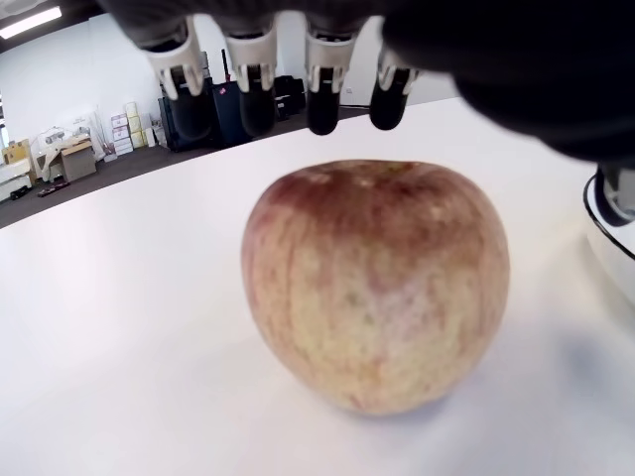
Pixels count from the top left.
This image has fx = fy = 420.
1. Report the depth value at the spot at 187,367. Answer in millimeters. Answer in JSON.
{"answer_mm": 153}
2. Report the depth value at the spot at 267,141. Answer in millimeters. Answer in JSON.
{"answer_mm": 577}
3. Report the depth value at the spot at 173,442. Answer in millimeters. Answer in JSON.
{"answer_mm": 117}
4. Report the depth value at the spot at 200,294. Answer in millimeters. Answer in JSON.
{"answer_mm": 206}
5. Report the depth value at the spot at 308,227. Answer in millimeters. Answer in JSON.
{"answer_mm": 87}
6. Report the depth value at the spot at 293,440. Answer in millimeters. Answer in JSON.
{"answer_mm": 114}
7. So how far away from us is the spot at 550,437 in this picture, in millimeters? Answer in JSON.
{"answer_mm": 93}
